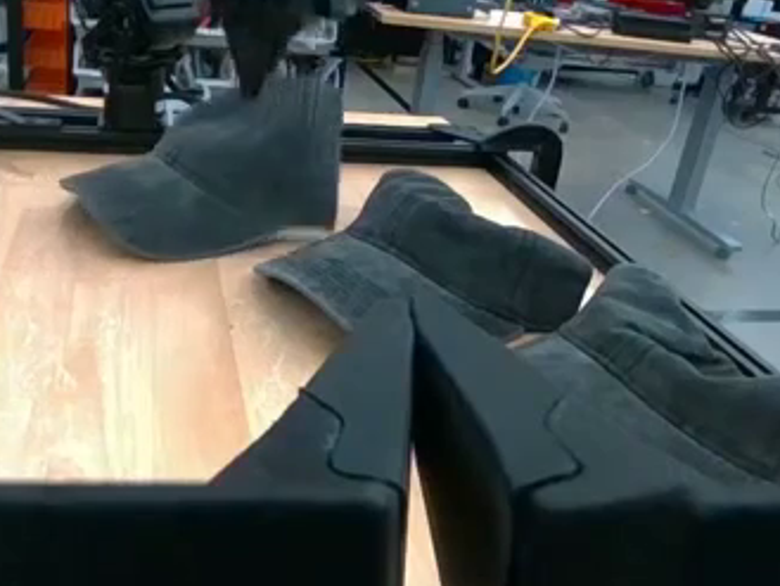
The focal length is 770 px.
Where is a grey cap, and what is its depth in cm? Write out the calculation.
Position in the image: (233, 181)
Edges: (82, 206), (341, 144)
Size in pixels = sqrt((341 - 82)**2 + (206 - 144)**2) = 266 px
Physical size ~ 21.0 cm
Distance = focal length * physical size / size in pixels = 770 * 21.0 / 266 = 60.8 cm
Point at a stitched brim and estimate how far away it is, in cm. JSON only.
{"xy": [164, 219], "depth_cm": 57.6}
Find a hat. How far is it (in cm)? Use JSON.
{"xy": [747, 428], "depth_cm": 37.2}
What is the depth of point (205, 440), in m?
0.38
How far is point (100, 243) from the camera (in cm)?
56.3
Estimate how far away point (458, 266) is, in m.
0.50
